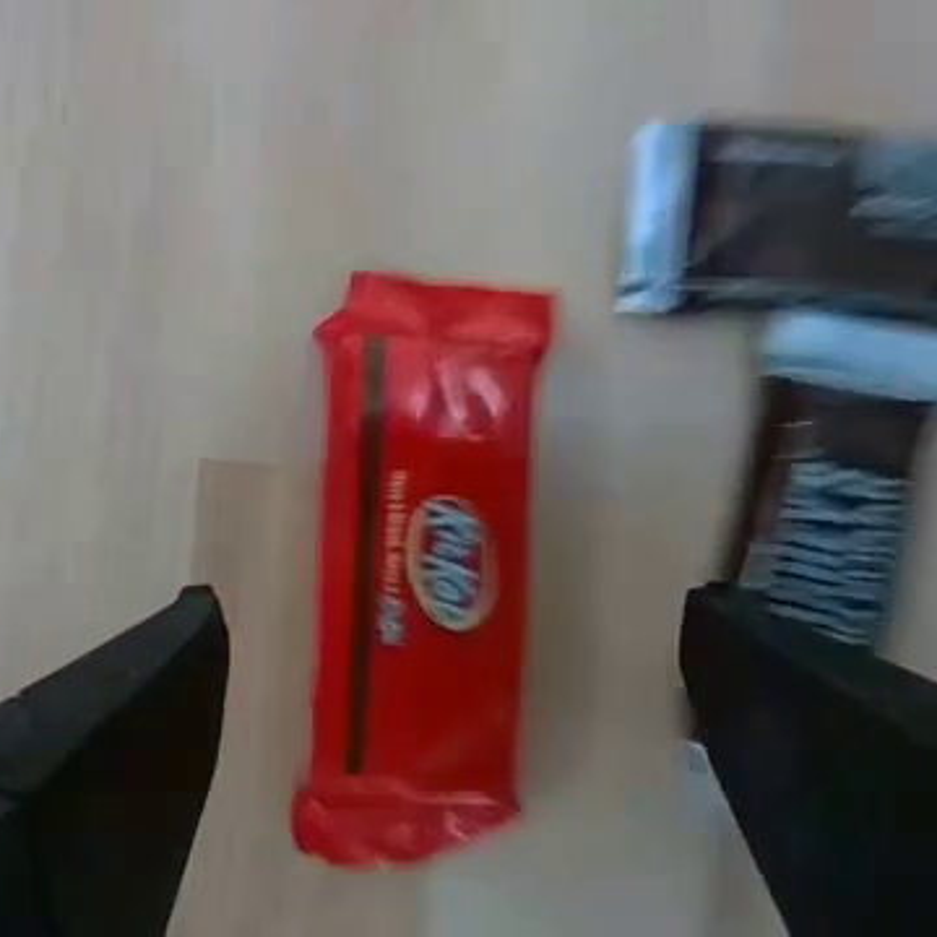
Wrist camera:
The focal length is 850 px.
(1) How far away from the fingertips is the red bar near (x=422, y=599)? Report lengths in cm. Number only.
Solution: 2.1
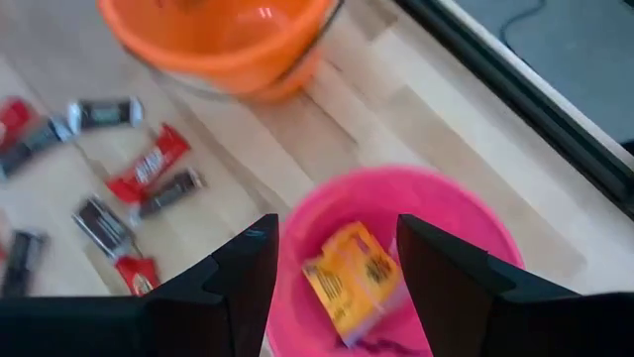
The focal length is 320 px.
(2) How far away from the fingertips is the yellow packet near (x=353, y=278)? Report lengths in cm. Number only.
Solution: 17.4
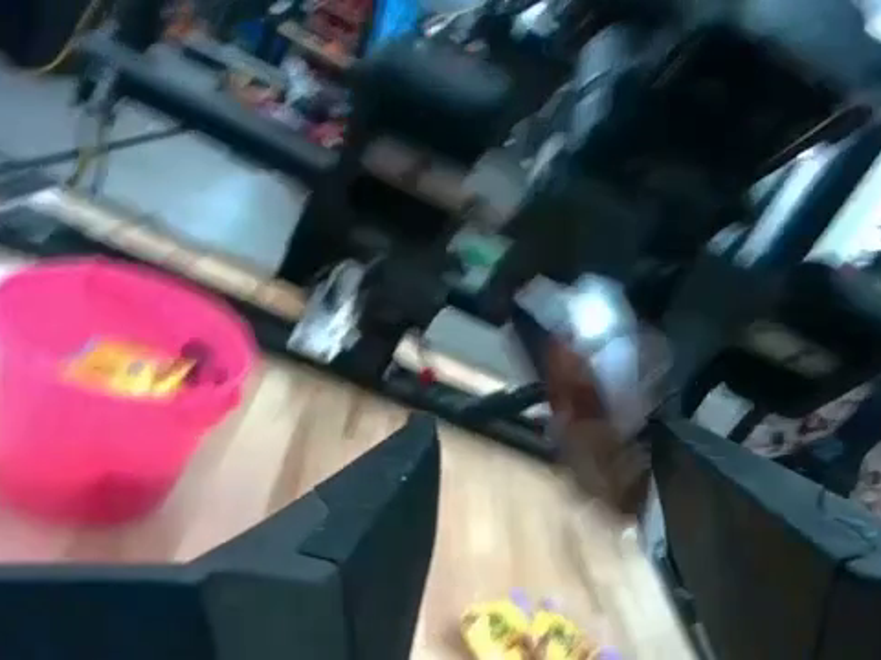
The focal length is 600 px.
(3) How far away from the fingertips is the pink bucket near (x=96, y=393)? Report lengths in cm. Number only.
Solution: 29.2
